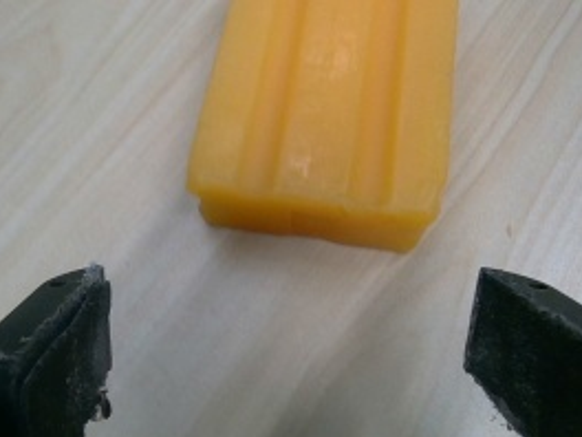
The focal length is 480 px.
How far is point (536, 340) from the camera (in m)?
0.077
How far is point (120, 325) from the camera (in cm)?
15.3
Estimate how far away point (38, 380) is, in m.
0.068
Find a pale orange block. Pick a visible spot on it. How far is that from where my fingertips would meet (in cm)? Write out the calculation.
Where the fingertips would meet: pixel (290, 292), depth: about 11.2 cm
Pale orange block: pixel (320, 160), depth: about 13.2 cm
Forward = object depth - fingertip depth = 13.2 - 11.2 = 2.0 cm
Right of the fingertips: about 1.0 cm
Down from the fingertips: about -3.5 cm
Straight-line distance = sqrt(forward^2 + right^2 + down^2) = sqrt(2.0^2 + 1.0^2 + (-3.5)^2) = 4.2 cm
